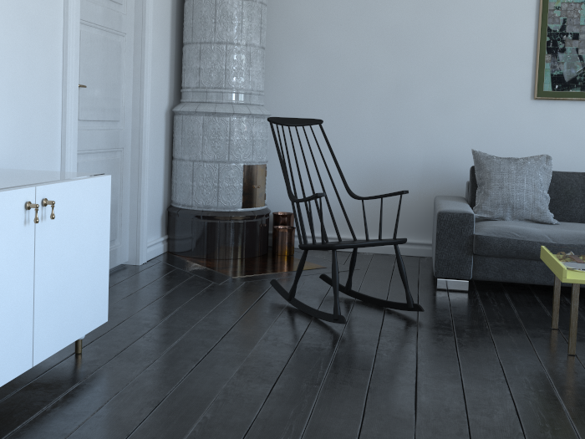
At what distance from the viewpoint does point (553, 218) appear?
498cm

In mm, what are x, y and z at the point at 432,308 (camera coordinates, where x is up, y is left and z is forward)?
(-478, -761, 4034)

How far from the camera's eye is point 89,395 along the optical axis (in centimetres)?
262

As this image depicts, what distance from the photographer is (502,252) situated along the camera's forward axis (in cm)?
434

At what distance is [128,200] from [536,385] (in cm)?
289

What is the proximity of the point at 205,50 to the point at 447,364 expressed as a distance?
2.95 meters

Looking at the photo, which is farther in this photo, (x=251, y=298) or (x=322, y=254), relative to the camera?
(x=322, y=254)

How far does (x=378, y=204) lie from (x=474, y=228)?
1311 mm

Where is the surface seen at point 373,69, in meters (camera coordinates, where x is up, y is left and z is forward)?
(1.13, -0.62, 5.50)

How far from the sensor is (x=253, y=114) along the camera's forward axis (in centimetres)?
515

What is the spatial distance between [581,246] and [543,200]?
55 cm

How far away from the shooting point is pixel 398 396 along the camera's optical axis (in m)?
2.72

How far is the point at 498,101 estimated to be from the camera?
17.6 ft

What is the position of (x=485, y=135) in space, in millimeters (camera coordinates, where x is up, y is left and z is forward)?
(622, -1431, 5421)

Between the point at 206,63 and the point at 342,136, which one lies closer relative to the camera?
the point at 206,63

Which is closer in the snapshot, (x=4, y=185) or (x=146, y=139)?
(x=146, y=139)

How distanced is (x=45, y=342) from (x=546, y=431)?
1713 mm

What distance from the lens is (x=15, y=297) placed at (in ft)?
7.80

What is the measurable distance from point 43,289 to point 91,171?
1.79 m

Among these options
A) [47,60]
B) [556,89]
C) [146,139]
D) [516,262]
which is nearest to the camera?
[47,60]

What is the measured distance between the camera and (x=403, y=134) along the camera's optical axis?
18.1 ft

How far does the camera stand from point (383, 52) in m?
5.47

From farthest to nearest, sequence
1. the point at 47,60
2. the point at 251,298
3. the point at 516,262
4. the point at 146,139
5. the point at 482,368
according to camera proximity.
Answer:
the point at 146,139
the point at 516,262
the point at 251,298
the point at 47,60
the point at 482,368
